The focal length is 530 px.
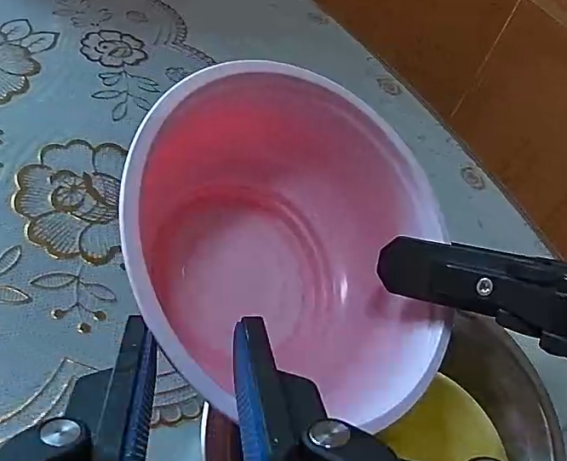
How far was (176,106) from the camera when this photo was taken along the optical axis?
0.475ft

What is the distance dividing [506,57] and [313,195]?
105.2 cm

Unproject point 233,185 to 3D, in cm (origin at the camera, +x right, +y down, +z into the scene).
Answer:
(-1.8, -1.6, 19.1)

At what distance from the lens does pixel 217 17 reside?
1.558 ft

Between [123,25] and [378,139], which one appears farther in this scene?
[123,25]

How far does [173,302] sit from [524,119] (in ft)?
3.60

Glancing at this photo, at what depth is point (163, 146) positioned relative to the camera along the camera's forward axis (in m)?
0.15

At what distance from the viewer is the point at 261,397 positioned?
95 millimetres

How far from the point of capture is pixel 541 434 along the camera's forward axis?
22.5 centimetres

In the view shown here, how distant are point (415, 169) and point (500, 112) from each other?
1.05 m

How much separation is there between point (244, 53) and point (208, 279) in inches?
12.45

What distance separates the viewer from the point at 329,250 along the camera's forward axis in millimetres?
201

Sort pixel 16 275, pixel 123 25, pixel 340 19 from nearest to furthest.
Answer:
pixel 16 275
pixel 123 25
pixel 340 19

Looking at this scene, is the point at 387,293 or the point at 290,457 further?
the point at 387,293

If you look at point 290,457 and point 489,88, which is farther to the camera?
point 489,88

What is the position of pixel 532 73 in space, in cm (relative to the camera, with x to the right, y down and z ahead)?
(55.3, -32.2, 101.2)

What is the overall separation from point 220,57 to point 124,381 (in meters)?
0.38

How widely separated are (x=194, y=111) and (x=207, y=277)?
58 millimetres

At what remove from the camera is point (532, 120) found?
1.04 m

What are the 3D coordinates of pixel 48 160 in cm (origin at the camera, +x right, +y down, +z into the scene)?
(-14.0, -4.1, 28.9)

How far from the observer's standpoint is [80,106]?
32.8 cm

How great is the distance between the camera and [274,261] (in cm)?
19.7

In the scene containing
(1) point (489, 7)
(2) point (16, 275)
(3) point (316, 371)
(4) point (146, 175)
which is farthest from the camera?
(1) point (489, 7)
